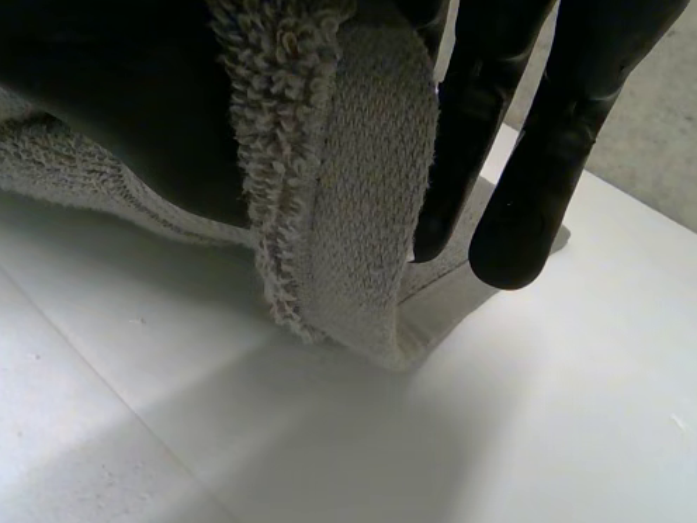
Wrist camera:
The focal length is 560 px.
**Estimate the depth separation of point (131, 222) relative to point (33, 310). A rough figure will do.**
~5 cm

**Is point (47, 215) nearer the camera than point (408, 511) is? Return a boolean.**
false

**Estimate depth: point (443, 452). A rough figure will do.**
~18 cm

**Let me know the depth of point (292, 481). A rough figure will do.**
~15 cm

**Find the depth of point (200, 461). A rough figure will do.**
~14 cm

